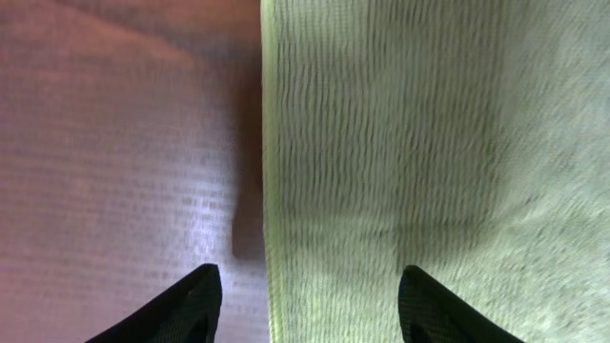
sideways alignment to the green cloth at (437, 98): right by 1.6 inches
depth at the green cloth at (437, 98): 3.8 inches
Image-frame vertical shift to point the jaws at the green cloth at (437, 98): up
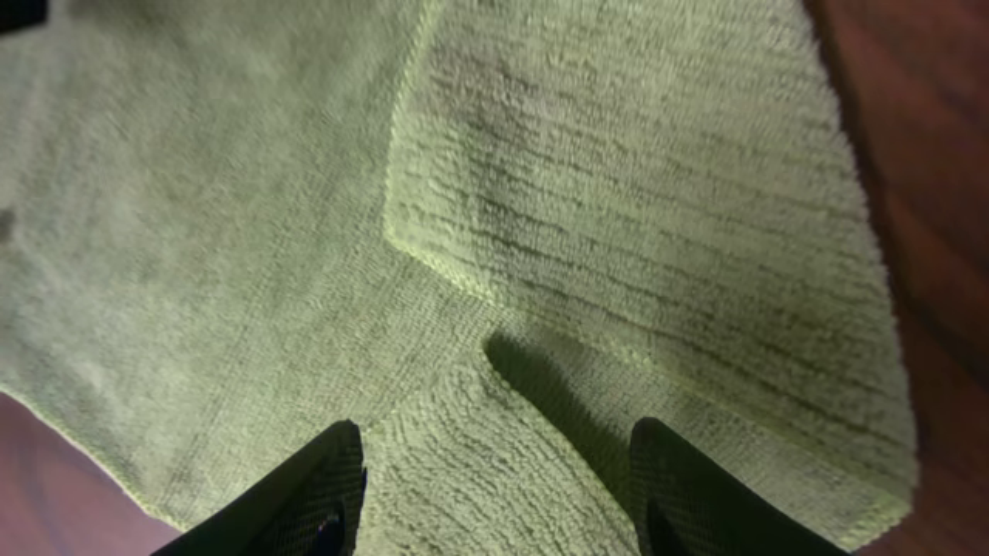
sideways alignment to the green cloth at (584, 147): right by 0.9 inches
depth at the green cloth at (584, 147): 4.8 inches
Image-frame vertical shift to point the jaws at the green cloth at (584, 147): up
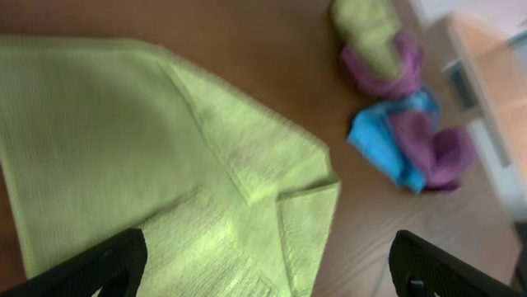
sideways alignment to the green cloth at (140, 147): left by 4.2 inches
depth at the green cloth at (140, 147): 8.9 inches
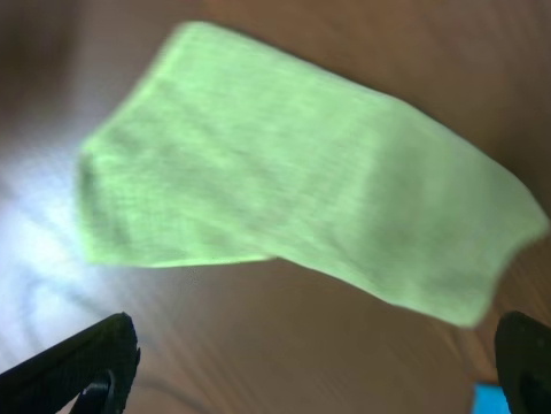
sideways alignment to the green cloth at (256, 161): left by 1.6 inches
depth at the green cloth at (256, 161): 10.9 inches
